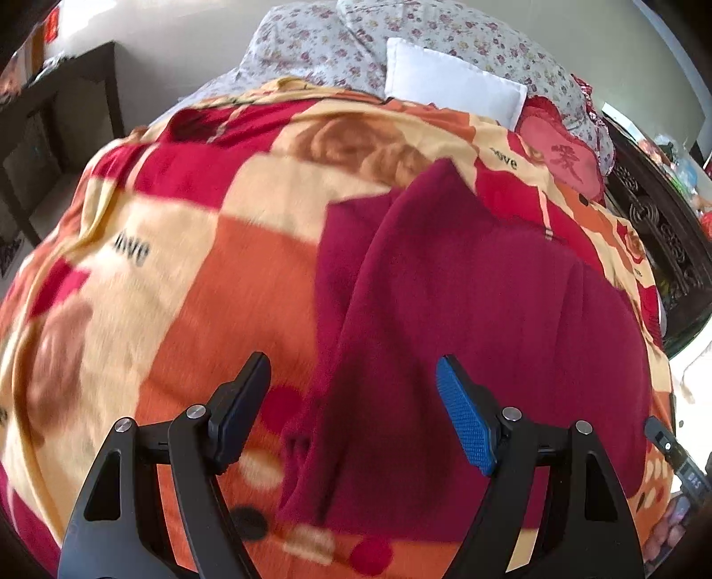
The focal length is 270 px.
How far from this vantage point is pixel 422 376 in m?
0.15

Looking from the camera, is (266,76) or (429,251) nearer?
(429,251)

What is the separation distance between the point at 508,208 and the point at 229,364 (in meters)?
0.38

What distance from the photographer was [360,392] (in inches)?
5.43

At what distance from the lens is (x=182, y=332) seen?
0.16 m

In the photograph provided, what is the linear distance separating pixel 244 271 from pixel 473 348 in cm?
16.3

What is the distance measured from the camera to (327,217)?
0.581 ft

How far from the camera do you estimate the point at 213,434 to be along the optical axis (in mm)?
64

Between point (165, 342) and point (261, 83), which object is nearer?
point (165, 342)

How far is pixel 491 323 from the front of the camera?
6.53 inches

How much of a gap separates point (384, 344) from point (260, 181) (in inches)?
6.01

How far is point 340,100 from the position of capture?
308mm

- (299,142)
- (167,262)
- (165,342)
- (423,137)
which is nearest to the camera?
(165,342)

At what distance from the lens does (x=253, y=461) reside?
133 millimetres

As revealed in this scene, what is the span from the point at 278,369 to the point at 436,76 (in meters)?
0.71

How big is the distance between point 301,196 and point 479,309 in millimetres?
152

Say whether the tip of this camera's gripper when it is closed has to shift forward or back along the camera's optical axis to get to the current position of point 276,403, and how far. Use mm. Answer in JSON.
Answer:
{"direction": "forward", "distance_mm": 26}

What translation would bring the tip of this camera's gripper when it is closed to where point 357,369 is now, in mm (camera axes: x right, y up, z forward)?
(3, -7, 11)

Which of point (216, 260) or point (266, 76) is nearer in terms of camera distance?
point (216, 260)

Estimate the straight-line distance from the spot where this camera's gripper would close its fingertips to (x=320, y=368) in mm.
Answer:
29

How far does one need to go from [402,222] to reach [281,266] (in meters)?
0.09

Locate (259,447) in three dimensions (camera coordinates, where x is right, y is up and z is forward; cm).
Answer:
(-5.6, -9.5, 14.0)

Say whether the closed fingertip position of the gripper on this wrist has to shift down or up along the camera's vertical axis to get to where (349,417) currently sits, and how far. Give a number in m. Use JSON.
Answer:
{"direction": "down", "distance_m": 0.031}

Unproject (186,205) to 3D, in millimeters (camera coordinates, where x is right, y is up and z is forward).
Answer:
(-137, 71, 190)

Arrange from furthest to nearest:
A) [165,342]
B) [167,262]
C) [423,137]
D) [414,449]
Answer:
[423,137] > [167,262] > [165,342] > [414,449]

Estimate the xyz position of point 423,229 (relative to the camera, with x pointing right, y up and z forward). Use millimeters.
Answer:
(48, 41, 177)

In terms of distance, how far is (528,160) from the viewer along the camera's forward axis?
0.38m
